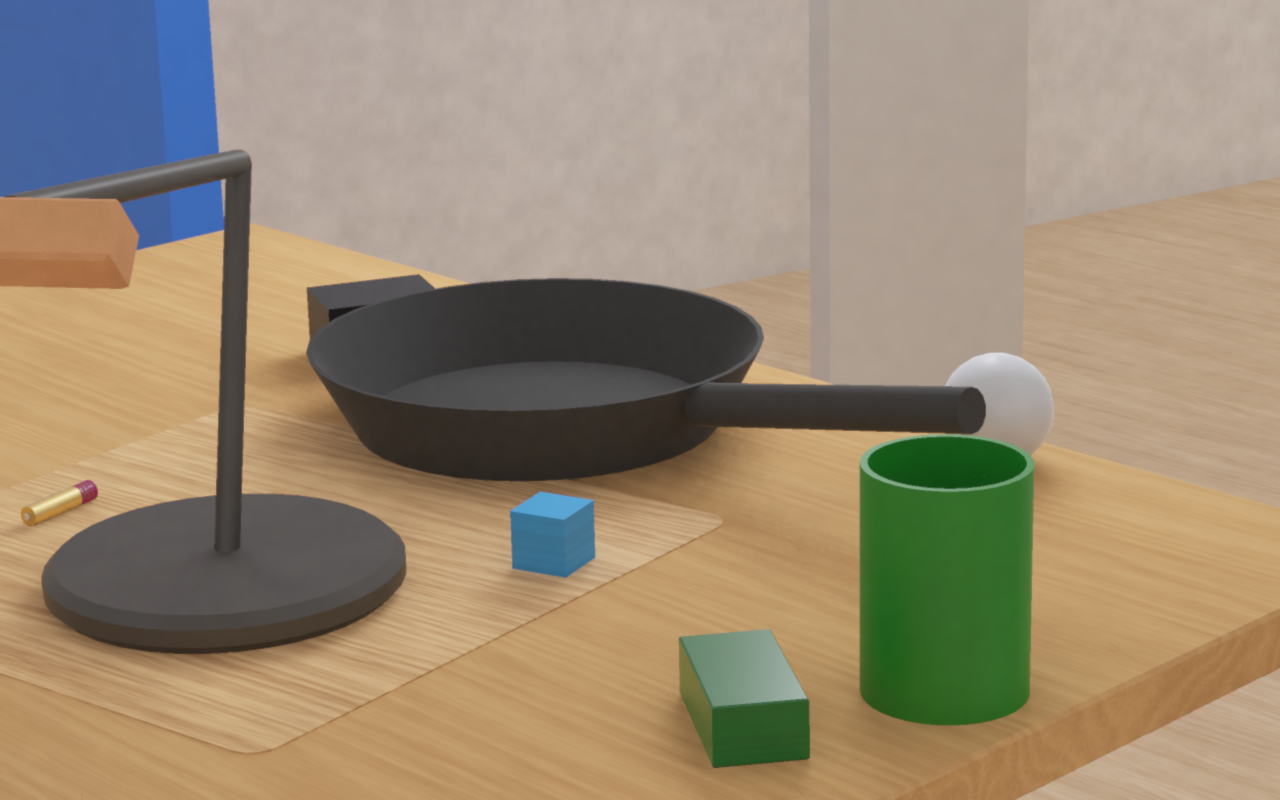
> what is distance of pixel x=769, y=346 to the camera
About 4.54 metres
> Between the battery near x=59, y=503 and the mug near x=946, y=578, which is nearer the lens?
The mug
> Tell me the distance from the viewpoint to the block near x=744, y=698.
About 1.12 metres
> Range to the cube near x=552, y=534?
About 1.31 metres
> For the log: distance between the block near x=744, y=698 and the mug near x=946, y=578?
About 0.09 metres
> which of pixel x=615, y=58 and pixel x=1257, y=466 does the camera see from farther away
Pixel x=615, y=58
